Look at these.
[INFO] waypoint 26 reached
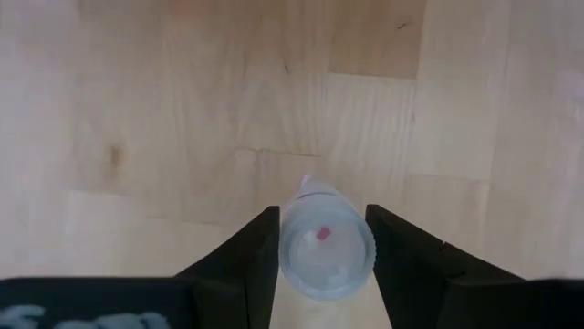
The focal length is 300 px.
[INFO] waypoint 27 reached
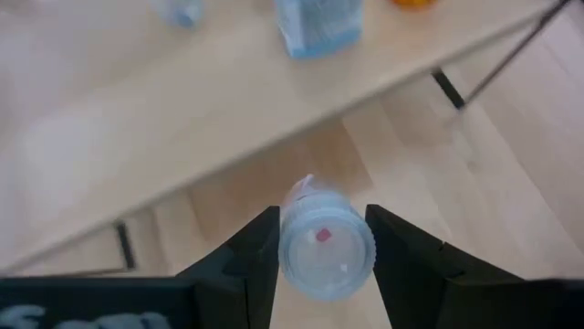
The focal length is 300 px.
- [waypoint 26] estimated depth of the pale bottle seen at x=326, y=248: 3.7 in
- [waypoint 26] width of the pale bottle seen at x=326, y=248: 1.3 in
